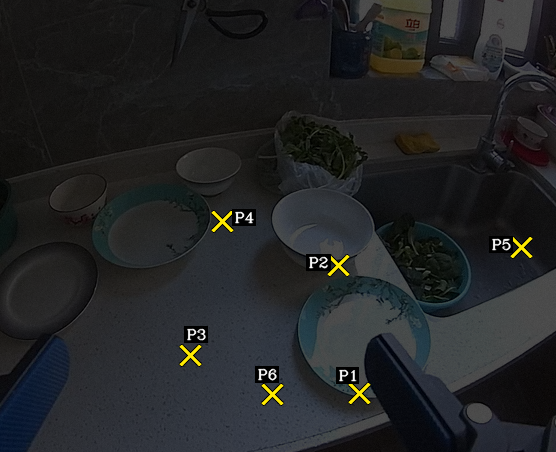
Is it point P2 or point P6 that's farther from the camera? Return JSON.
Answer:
{"result": "point P2"}
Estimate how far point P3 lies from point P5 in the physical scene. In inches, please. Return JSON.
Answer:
{"result_in": 38.3}
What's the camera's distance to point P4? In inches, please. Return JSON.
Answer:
{"result_in": 24.0}
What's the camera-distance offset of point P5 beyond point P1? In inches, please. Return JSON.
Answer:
{"result_in": 19.7}
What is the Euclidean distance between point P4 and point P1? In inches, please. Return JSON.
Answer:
{"result_in": 14.1}
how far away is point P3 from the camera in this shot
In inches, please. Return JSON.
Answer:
{"result_in": 16.8}
